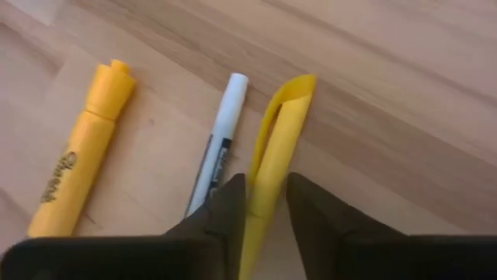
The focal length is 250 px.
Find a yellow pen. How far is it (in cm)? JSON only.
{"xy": [271, 148], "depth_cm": 10.0}
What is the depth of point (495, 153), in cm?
9.0
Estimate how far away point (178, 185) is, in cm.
11.1
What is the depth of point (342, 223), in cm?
6.5
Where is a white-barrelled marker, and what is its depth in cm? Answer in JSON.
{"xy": [217, 148], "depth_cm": 10.3}
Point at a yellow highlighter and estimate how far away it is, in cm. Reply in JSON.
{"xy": [81, 155], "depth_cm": 11.0}
